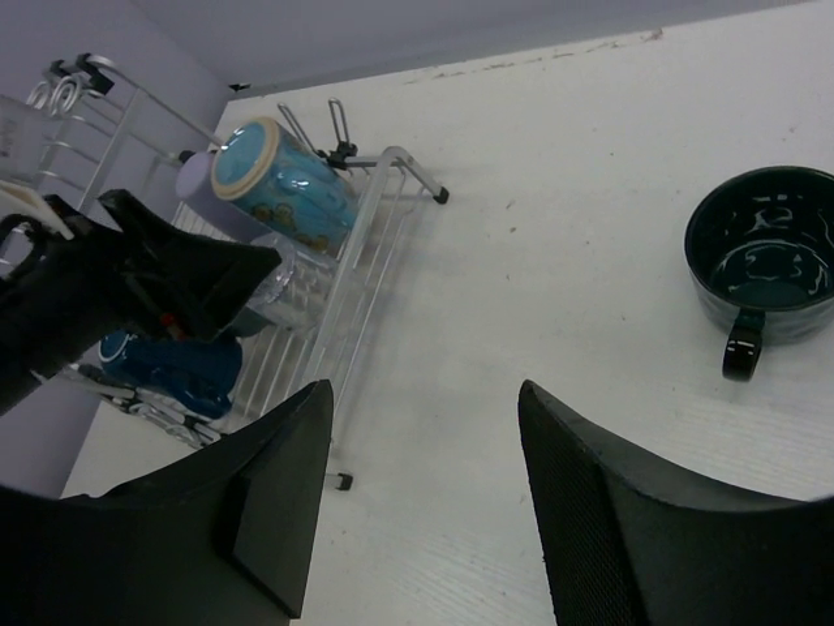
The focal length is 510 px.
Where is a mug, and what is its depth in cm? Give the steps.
Location: (760, 235)
Opposite edges: (759, 170), (759, 357)
Size in the image = 357 − 170 = 187 px
True size ≈ 10.8 cm
Depth = focal length × true size ÷ size in the image = 510 × 10.8 ÷ 187 = 29.5 cm
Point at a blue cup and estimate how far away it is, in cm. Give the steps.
Location: (265, 172)
Opposite edges: (264, 223), (308, 150)
Size in the image = √((308 − 264)² + (223 − 150)²) = 85 px
True size ≈ 7.5 cm
Depth = focal length × true size ÷ size in the image = 510 × 7.5 ÷ 85 = 45.0 cm
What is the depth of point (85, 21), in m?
0.689
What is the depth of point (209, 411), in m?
0.477
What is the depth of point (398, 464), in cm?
44.9
